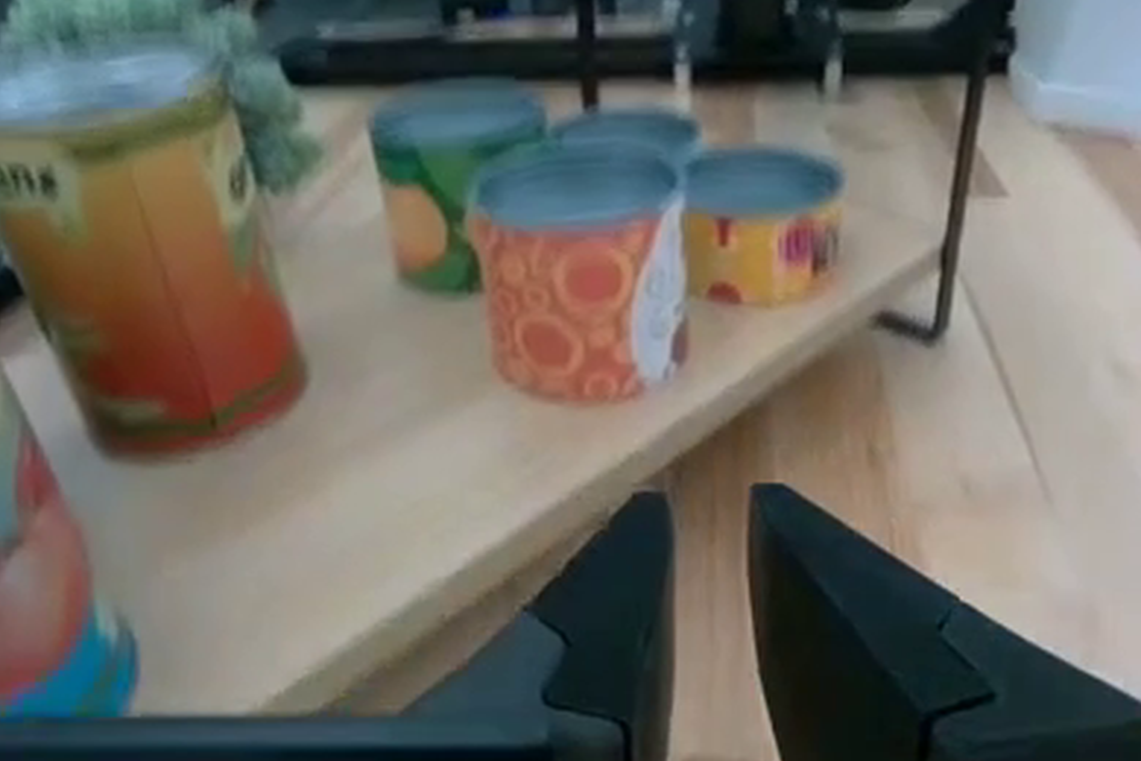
After spinning the image half a turn, is the orange-labelled can at (98, 133) on the right-hand side?

yes

Would pulling the orange-labelled can at (98, 133) to the right bring it closer to the centre of the photo?

yes

